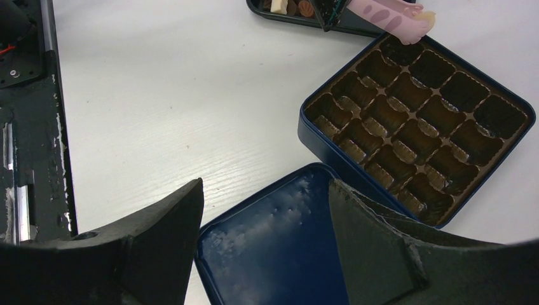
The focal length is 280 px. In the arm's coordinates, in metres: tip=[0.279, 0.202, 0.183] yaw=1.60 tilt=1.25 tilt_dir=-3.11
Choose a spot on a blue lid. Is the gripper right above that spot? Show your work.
Blue lid: at (266, 257)
Going straight down, the gripper lands at: (272, 222)
Offset right in the image ≈ -0.006 m
Offset up in the image ≈ -0.037 m
Image right, in the arm's axes = (cos(yaw), sin(yaw)) = (cos(1.60), sin(1.60)) = (-0.029, 1.000)
Image up, in the arm's axes = (-sin(yaw), cos(yaw)) = (-1.000, -0.029)
Move = offset right × image right + offset up × image up = -0.006 × (-0.029, 1.000) + (-0.037) × (-1.000, -0.029) = (0.037, -0.005) m
New position = tip + move = (0.279, 0.202) + (0.037, -0.005) = (0.316, 0.197) m
Distance to move = √(0.037² + (-0.005)²) = 0.037 m
Lined up (within 0.02 m)? 0.037 ≥ 0.02, so no
